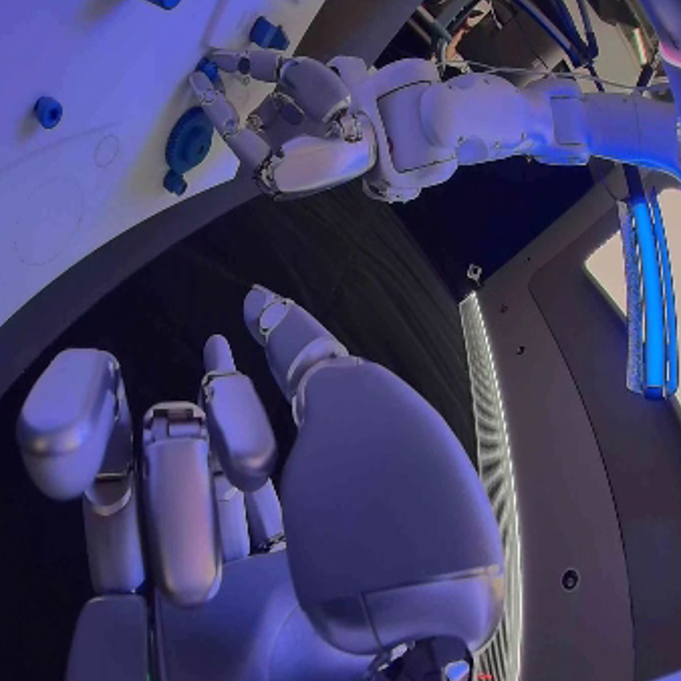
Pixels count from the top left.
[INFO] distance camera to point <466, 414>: 227.7 cm
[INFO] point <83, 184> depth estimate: 13.6 cm
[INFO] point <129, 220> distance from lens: 21.6 cm
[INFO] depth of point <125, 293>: 28.5 cm
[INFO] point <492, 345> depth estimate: 266.2 cm
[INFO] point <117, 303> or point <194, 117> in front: point <194, 117>
